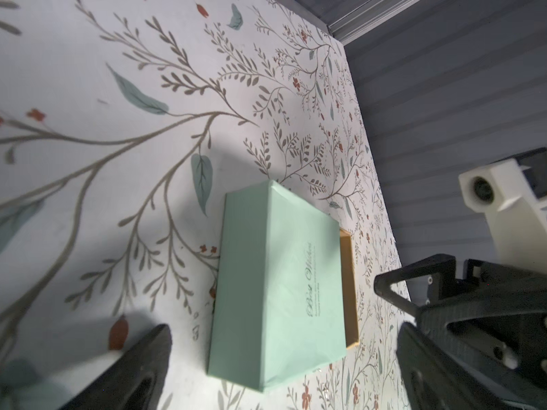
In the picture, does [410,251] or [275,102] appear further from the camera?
[410,251]

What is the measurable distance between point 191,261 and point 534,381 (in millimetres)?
184

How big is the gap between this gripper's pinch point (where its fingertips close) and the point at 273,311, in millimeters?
10

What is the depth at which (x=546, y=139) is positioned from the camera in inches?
16.07

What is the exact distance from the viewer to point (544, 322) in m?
0.111

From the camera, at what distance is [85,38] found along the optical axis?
0.096m

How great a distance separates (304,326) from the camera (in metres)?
0.117

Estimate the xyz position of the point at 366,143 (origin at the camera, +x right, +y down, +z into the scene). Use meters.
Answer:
(0.207, -0.128, 0.502)

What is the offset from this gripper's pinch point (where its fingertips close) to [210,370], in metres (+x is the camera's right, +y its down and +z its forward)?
(-0.034, 0.024, 0.016)

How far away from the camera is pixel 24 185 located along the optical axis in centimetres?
7.5

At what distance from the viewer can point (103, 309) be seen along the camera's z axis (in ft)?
0.281

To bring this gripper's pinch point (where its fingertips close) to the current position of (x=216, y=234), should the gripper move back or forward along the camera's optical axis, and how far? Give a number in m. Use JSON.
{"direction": "forward", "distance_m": 0.037}

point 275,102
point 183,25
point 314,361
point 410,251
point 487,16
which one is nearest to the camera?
point 314,361

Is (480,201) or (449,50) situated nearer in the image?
(480,201)

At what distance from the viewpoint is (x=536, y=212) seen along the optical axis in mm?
131

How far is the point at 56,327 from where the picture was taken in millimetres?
75

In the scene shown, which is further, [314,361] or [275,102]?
[275,102]

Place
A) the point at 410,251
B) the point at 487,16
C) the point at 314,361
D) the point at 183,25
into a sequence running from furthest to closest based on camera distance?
1. the point at 410,251
2. the point at 487,16
3. the point at 183,25
4. the point at 314,361

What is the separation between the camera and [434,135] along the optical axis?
0.492 metres

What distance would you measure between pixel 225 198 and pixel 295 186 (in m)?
0.089

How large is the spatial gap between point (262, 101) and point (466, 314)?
19.4 cm

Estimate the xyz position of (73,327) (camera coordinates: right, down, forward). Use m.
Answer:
(-0.066, 0.038, 0.079)

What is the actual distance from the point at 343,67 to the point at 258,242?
0.459 metres

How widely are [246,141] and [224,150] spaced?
0.024 metres

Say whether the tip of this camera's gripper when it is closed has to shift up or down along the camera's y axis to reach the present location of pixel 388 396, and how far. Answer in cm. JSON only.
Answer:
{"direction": "down", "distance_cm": 20.9}

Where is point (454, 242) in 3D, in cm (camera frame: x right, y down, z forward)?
(44.0, 8.6, 54.1)

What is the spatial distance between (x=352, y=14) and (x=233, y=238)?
1.798ft
